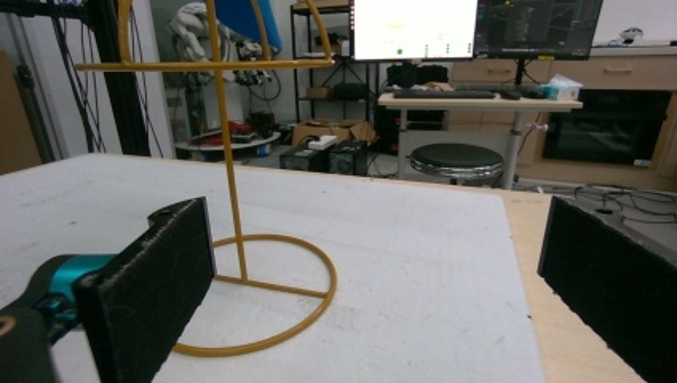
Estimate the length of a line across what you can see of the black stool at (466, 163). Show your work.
Real span ≈ 29.5 cm
Edge pixels: (411, 163), (502, 163)
Span in the image = 502 - 411 = 91 px
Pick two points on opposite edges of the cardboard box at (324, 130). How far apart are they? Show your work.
Real span ≈ 63.2 cm
Edge pixels: (294, 132), (370, 128)
Span in the image = sqrt((370 - 294)^2 + (132 - 128)^2) = 76 px
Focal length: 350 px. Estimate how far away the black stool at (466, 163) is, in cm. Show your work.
Distance = focal length * real span / span in the image = 350 * 29.5 / 91 = 113.5 cm
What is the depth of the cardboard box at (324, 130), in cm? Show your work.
Distance = focal length * real span / span in the image = 350 * 63.2 / 76 = 291.1 cm
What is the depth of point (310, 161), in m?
1.75
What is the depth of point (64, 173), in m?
0.60
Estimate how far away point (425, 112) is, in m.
2.71
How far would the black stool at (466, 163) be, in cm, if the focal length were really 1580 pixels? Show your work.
Distance = focal length * real span / span in the image = 1580 * 29.5 / 91 = 512.2 cm
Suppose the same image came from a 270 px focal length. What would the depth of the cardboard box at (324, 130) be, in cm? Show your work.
Distance = focal length * real span / span in the image = 270 * 63.2 / 76 = 224.5 cm
